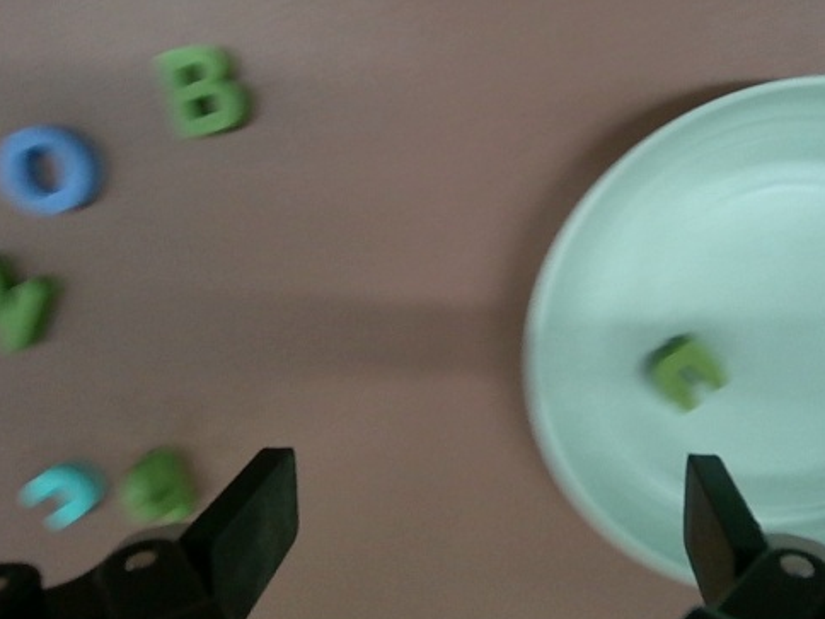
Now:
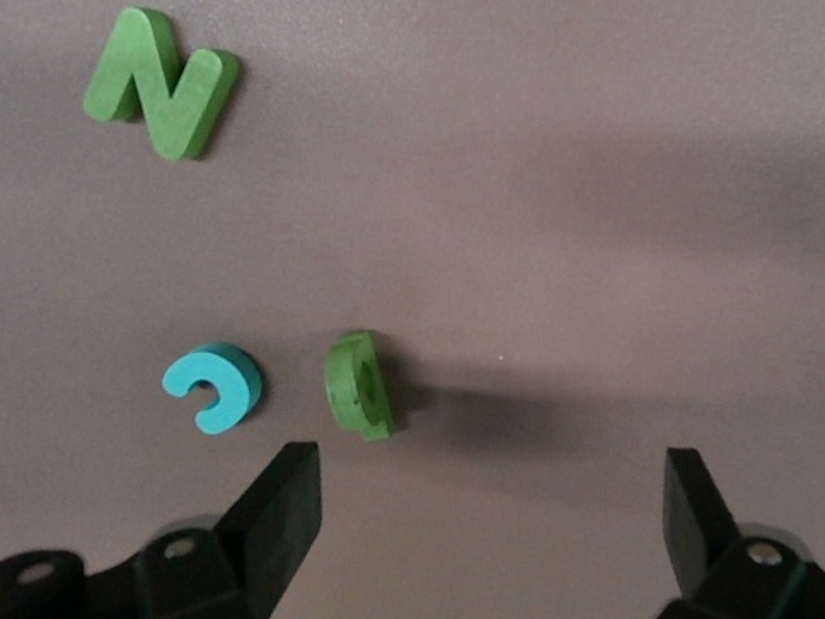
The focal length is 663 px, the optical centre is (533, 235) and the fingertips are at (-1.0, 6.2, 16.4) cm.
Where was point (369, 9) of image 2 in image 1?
[133, 245]
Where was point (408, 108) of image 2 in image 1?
[170, 303]
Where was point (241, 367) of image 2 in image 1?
[77, 479]
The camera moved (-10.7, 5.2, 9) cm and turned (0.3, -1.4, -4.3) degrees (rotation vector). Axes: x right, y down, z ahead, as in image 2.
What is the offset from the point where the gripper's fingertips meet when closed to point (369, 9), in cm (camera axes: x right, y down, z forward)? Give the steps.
Match in image 1: (133, 245)
Lens distortion: small
With the camera's turn undone = (133, 245) rotated by (-0.3, 1.4, 4.3) degrees = (155, 219)
Parallax in x = 155 - 369 = -214 px
Pixels from centre = 155 - 533 = -378 px
Depth = (focal length · move right - pixels from centre · move ahead) / parallax = (663 · (-10.7) - (-378) · 9) / (-214) = (-7094.1 - (-3402)) / (-214) = -3692.1 / (-214) = 17.3 cm
Right of the camera = (x - centre x) · depth / focal length = (369 - 533) · 17.3 / 663 = -4.3 cm
Down from the camera = (y - centre y) · depth / focal length = (9 - 235) · 17.3 / 663 = -5.9 cm
Offset = (right, down, depth) - fingertips = (-4.3, -5.9, 17.3) - (-1.0, 6.2, 16.4) = (-3.3, -12.1, 0.9) cm
Would closing now pinch that exact spot? no
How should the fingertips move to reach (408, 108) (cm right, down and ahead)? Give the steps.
Match in image 1: (170, 303)
Lens distortion: small
With the camera's turn undone = (170, 303) rotated by (-0.3, 1.4, 4.3) degrees = (186, 279)
Parallax in x = 186 - 408 = -222 px
Pixels from centre = 186 - 533 = -347 px
Depth = (focal length · move right - pixels from centre · move ahead) / parallax = (663 · (-10.7) - (-347) · 9) / (-222) = (-7094.1 - (-3123)) / (-222) = -3971.1 / (-222) = 17.9 cm
Right of the camera = (x - centre x) · depth / focal length = (408 - 533) · 17.9 / 663 = -3.4 cm
Down from the camera = (y - centre y) · depth / focal length = (108 - 235) · 17.9 / 663 = -3.4 cm
Offset = (right, down, depth) - fingertips = (-3.4, -3.4, 17.9) - (-1.0, 6.2, 16.4) = (-2.4, -9.6, 1.5) cm
Would closing now pinch that exact spot? no
